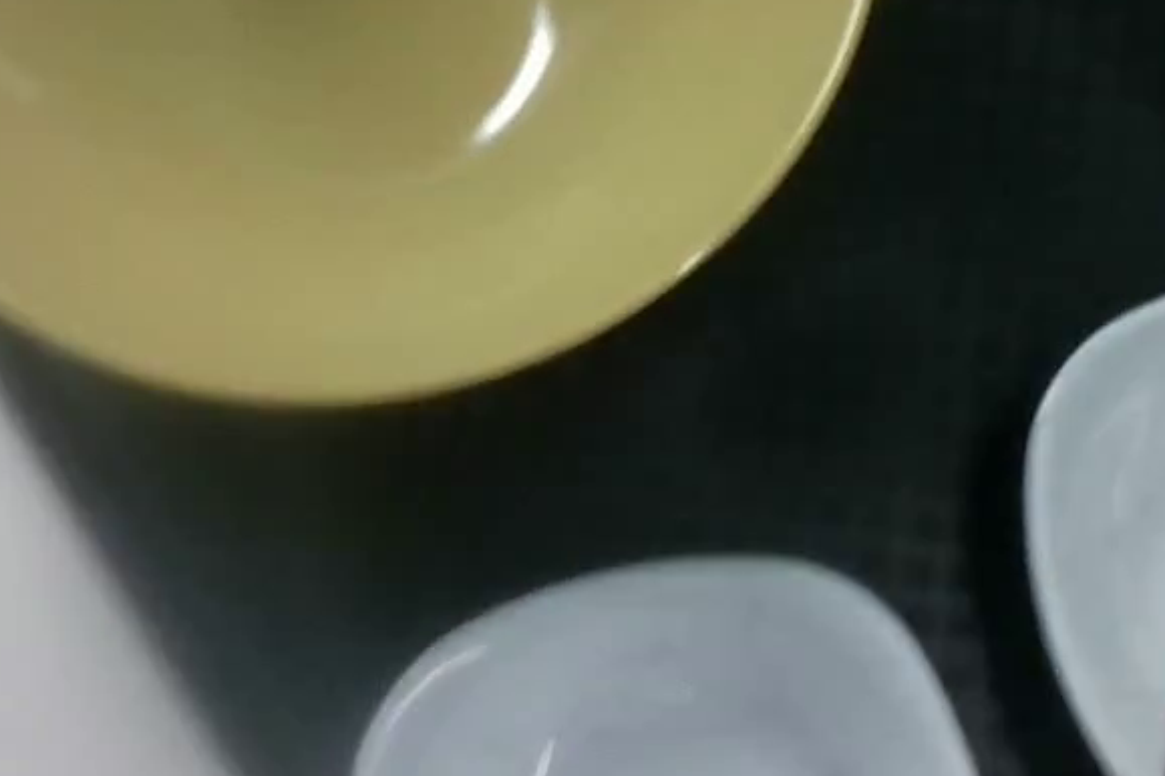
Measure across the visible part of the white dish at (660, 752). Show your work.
Physical size ≈ 12.4 cm
Edges: (363, 747), (964, 747)
Size in the image = 964 - 363 = 601 px
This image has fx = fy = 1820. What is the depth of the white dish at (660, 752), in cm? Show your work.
Depth = focal length * physical size / size in the image = 1820 * 12.4 / 601 = 37.6 cm
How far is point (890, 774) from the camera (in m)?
0.38
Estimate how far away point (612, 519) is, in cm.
40.8
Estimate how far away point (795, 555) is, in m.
0.41
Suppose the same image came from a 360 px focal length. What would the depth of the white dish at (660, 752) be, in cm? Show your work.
Depth = focal length * physical size / size in the image = 360 * 12.4 / 601 = 7.4 cm
